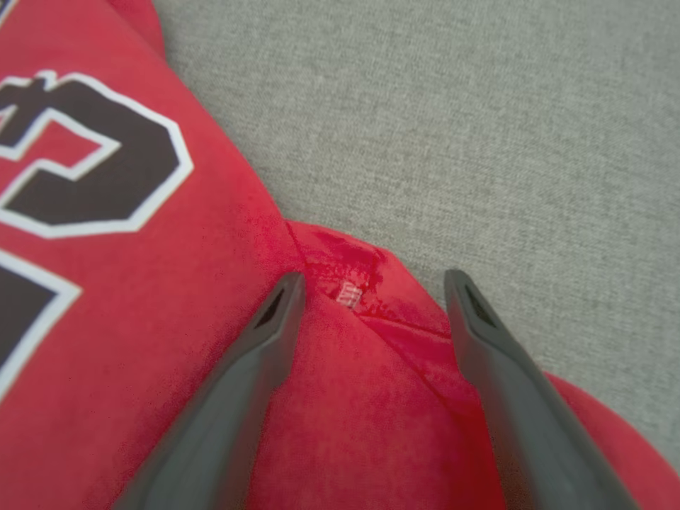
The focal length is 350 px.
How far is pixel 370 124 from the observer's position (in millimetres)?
120

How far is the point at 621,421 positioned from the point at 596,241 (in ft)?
0.182

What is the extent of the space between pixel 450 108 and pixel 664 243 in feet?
0.285

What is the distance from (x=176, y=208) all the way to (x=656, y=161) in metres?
0.158

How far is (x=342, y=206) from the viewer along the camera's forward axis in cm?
11.3

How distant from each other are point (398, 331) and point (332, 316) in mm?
19

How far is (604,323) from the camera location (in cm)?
10.5

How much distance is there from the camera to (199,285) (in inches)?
3.24

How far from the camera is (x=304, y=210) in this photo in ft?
0.369

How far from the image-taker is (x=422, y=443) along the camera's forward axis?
0.297 feet

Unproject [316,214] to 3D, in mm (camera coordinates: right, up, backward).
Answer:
(-7, 13, -112)

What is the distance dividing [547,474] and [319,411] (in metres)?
0.054

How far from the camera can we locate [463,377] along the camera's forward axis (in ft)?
0.304

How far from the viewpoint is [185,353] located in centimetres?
7.8

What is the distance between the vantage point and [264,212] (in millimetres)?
101

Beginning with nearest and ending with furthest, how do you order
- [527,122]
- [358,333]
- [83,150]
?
[83,150]
[358,333]
[527,122]

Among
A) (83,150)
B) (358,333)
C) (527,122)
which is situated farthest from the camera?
(527,122)

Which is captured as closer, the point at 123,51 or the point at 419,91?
the point at 123,51

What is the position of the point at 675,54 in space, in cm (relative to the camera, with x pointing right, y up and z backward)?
(13.9, 8.3, -13.0)

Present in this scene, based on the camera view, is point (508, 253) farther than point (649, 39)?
No

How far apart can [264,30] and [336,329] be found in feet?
0.368

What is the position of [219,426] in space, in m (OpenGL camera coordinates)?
(-0.022, -0.031, -0.064)

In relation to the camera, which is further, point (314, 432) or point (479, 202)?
point (479, 202)
